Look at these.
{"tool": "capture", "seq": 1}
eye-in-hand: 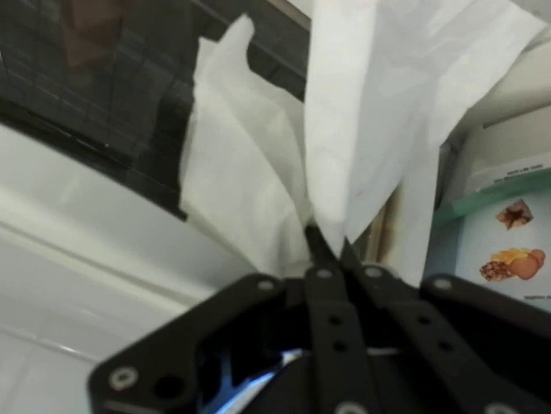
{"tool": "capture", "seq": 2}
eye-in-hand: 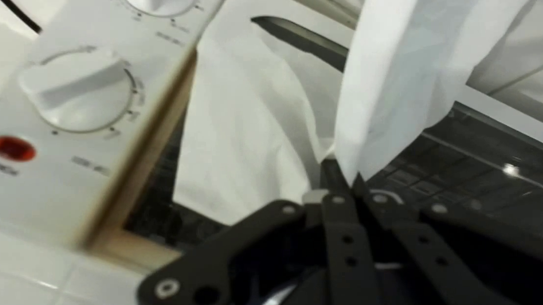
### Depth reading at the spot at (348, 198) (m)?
0.128 metres

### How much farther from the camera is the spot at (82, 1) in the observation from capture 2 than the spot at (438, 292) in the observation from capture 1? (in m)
0.055 metres

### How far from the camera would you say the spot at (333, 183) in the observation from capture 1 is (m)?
0.159 metres

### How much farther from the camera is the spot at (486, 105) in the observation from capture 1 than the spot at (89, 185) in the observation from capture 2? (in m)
0.151 metres

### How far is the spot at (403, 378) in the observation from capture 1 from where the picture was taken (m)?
0.090 metres

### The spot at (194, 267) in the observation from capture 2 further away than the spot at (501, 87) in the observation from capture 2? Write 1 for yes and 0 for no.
0

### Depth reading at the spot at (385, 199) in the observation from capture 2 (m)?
0.127 metres

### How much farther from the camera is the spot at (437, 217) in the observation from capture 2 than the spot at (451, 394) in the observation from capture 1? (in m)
0.039 metres

